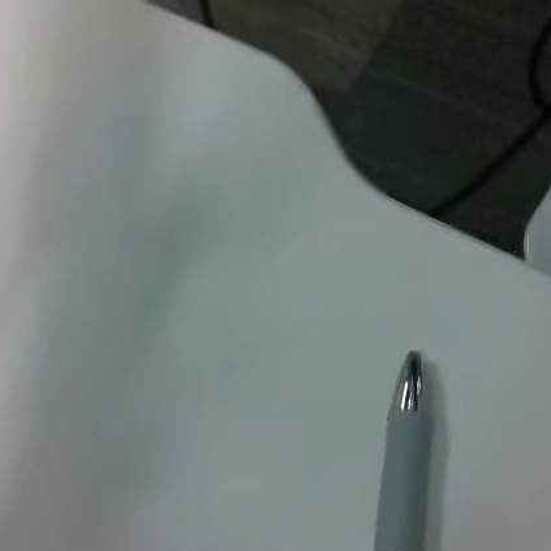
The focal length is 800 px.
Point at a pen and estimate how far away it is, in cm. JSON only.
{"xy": [400, 518], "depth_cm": 21.6}
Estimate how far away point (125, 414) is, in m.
0.265
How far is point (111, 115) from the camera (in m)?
0.292
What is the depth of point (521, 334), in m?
0.221
